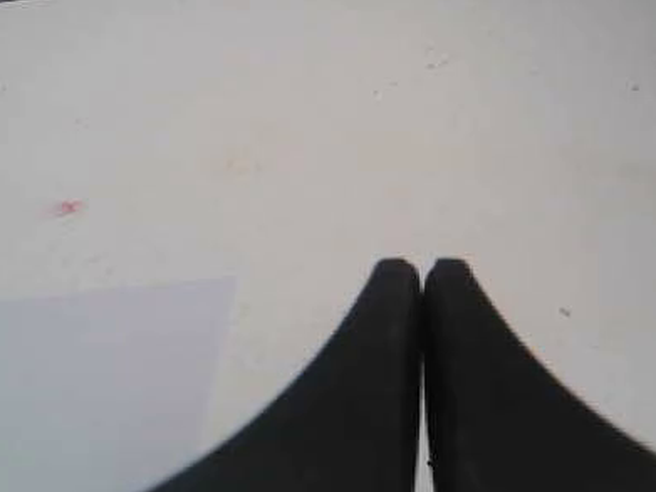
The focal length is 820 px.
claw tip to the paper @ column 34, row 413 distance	0.269 m
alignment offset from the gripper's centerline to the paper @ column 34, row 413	left: 0.148 m / down: 0.145 m
